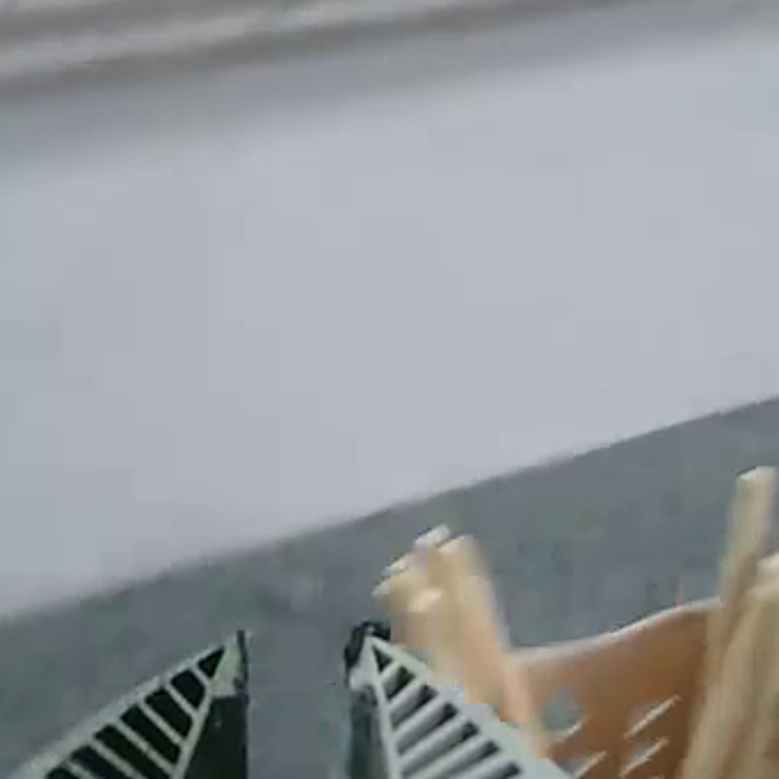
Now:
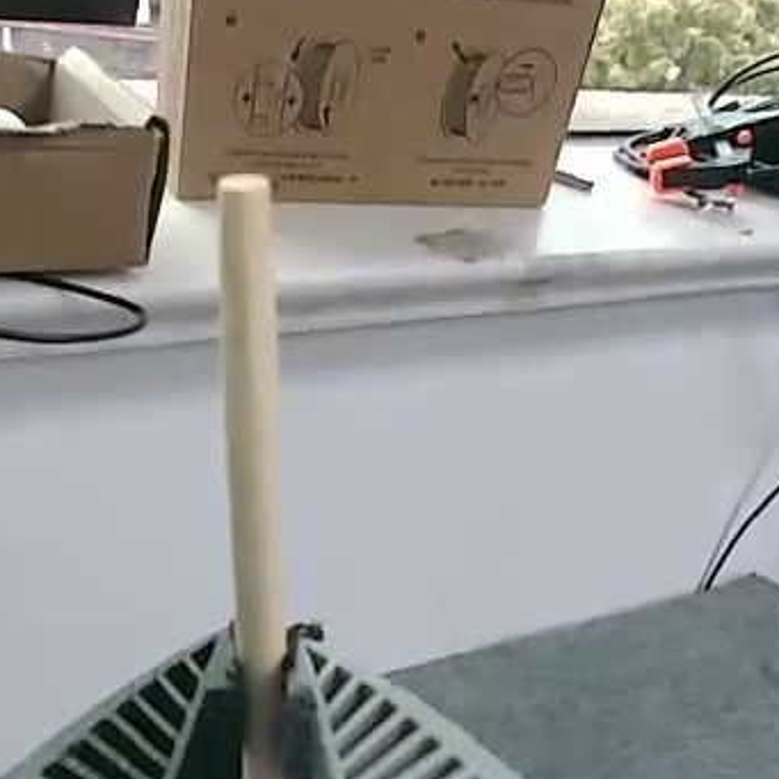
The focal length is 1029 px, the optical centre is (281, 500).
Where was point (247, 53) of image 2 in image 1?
out of view
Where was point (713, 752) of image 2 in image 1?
out of view
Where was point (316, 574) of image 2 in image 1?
[580, 305]
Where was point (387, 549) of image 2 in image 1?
[658, 271]
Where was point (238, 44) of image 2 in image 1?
out of view
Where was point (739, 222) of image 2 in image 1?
out of view
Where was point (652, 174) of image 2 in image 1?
out of view
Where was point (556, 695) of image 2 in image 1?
out of view
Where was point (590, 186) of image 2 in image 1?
out of view
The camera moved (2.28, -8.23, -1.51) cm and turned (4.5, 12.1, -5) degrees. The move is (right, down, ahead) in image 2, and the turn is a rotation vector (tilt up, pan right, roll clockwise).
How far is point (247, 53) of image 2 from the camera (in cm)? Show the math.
In image 1: out of view, so can't triangulate
Estimated depth ≈ 40.5 cm
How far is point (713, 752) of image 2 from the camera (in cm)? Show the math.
In image 1: out of view, so can't triangulate
Estimated depth ≈ 57.2 cm
